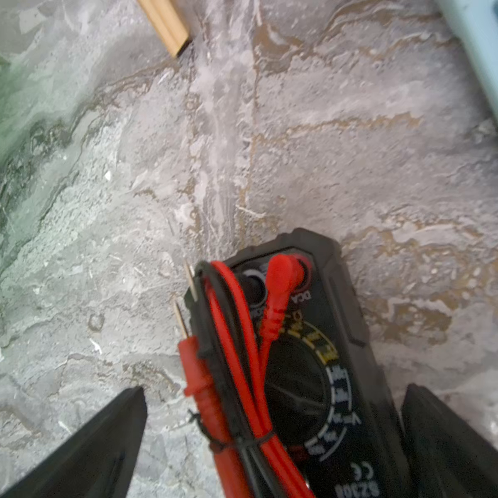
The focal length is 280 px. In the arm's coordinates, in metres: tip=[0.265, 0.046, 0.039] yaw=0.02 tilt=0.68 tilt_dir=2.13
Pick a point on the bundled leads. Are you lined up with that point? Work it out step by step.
Bundled leads: at (235, 345)
Where the gripper would land, going straight down: (278, 404)
Gap right in the image ≈ -0.009 m
Gap up in the image ≈ 0.020 m
Image right, in the arm's axes = (cos(yaw), sin(yaw)) = (cos(0.02), sin(0.02)) = (1.000, 0.020)
Image up, in the arm's axes = (-sin(yaw), cos(yaw)) = (-0.020, 1.000)
Move = gap right × image right + gap up × image up = -0.009 × (1.000, 0.020) + 0.020 × (-0.020, 1.000) = (-0.009, 0.020) m
Target = tip + move = (0.265, 0.046) + (-0.009, 0.020) = (0.256, 0.066) m
Distance to move = √((-0.009)² + 0.020²) = 0.022 m
Lined up (within 0.02 m)? 0.022 ≥ 0.02, so no
